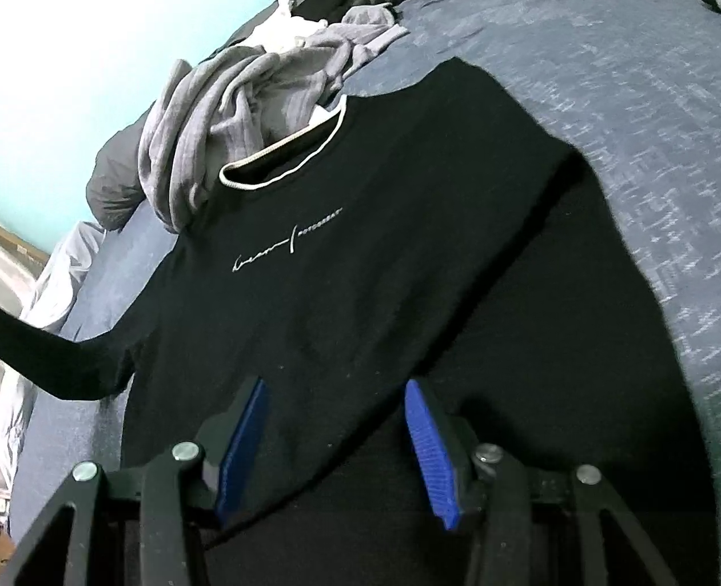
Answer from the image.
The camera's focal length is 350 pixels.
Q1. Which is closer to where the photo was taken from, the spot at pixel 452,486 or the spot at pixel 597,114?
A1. the spot at pixel 452,486

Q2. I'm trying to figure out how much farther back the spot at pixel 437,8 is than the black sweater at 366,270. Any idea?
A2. 9.7 inches

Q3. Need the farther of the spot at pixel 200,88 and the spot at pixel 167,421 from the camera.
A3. the spot at pixel 200,88

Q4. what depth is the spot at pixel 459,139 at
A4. 8.5 inches

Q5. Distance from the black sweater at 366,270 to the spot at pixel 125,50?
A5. 50.1 inches

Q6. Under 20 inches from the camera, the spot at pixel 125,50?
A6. nope

